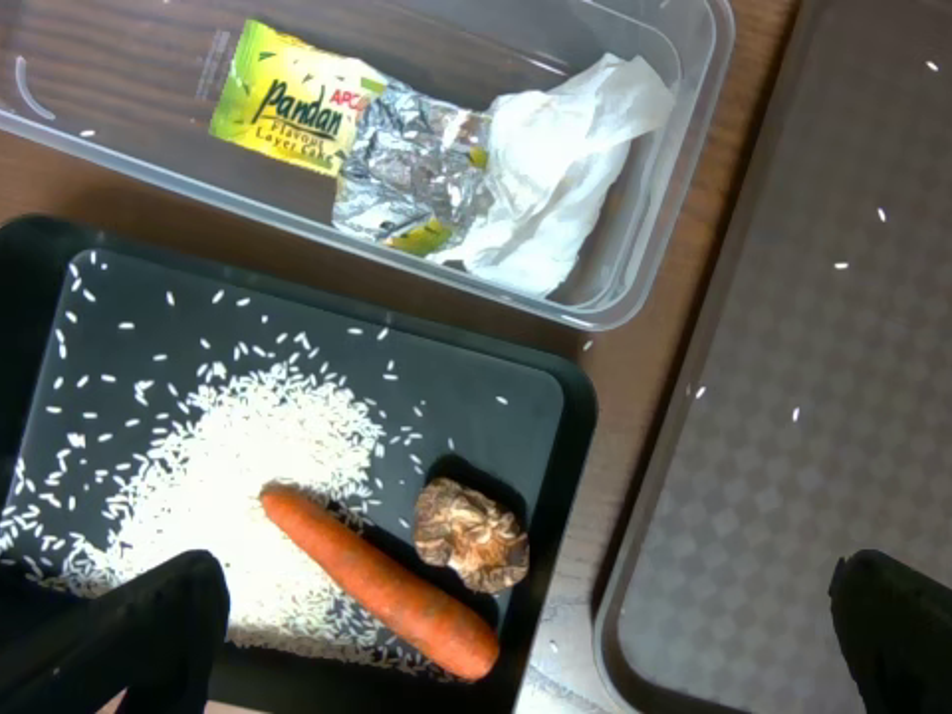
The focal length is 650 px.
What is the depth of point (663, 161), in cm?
26.3
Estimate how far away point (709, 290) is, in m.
0.327
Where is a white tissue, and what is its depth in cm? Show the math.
Location: (562, 129)
Edges: (476, 273), (614, 58)
Apparent size = √((614 − 476)² + (273 − 58)²) = 255 px
Actual size ≈ 11.3 cm
Depth = focal length × actual size ÷ apparent size = 650 × 11.3 ÷ 255 = 28.8 cm
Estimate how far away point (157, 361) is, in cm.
31.1
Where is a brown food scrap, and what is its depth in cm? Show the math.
Location: (471, 536)
Edges: (416, 504), (526, 572)
Apparent size = √((526 − 416)² + (572 − 504)²) = 129 px
Actual size ≈ 6.2 cm
Depth = focal length × actual size ÷ apparent size = 650 × 6.2 ÷ 129 = 31.2 cm
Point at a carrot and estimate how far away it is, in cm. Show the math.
Location: (421, 613)
Edges: (262, 495), (492, 665)
Apparent size = √((492 − 262)² + (665 − 495)²) = 286 px
Actual size ≈ 13.6 cm
Depth = focal length × actual size ÷ apparent size = 650 × 13.6 ÷ 286 = 30.9 cm
